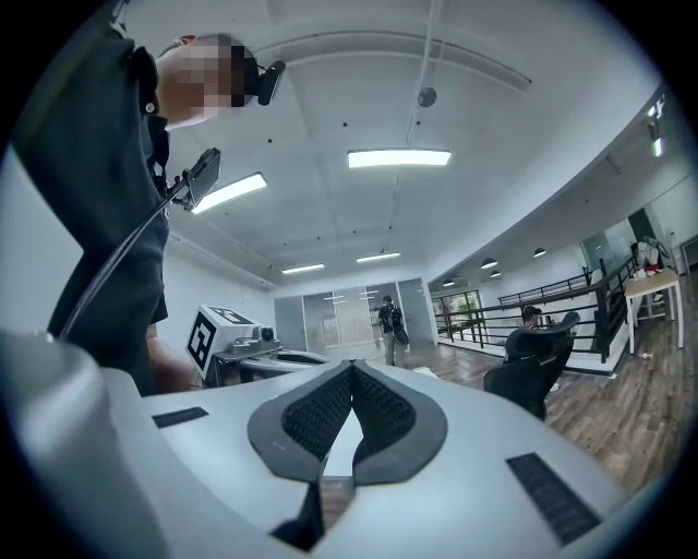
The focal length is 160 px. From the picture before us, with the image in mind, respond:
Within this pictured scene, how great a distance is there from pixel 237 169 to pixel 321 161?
137.9 centimetres

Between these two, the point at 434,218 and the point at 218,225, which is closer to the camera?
the point at 218,225

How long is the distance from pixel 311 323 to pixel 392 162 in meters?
4.906

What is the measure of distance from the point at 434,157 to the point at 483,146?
4.837 feet

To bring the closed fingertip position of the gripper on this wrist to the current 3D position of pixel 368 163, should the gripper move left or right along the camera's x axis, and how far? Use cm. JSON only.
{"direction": "right", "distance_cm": 17.0}

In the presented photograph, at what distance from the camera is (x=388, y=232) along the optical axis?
4492 millimetres

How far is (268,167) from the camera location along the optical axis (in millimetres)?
2197

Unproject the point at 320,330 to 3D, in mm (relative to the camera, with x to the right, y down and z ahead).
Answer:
(-1065, 1608, 5165)

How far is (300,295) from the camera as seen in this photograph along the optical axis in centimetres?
546.2

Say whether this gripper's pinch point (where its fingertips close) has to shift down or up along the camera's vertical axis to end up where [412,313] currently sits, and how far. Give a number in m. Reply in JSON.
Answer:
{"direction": "down", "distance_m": 0.988}

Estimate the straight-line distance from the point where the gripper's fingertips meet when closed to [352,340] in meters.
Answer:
5.205

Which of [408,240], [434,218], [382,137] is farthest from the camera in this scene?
[408,240]

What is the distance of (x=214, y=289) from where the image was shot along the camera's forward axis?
3.319 m

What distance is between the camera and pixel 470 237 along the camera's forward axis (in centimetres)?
300.7

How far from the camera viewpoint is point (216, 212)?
9.135ft

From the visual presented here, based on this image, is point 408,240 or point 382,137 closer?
point 382,137

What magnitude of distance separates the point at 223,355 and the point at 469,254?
157.09 inches

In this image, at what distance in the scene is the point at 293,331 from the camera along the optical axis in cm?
521.1

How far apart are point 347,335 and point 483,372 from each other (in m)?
3.769

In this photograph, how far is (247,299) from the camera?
4391mm

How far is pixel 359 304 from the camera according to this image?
5.208 metres

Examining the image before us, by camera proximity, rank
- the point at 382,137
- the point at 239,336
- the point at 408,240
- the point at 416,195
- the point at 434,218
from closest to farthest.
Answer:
1. the point at 239,336
2. the point at 382,137
3. the point at 416,195
4. the point at 434,218
5. the point at 408,240

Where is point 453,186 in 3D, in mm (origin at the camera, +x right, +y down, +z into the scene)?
(2035, -1920, 2809)

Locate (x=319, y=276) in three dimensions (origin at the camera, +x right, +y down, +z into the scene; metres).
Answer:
(-1.156, -0.123, 5.537)

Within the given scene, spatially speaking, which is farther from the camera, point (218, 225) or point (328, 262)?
point (328, 262)

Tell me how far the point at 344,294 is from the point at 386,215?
9.040 ft

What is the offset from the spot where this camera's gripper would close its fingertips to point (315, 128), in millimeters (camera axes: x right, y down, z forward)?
(-498, -2109, 1639)
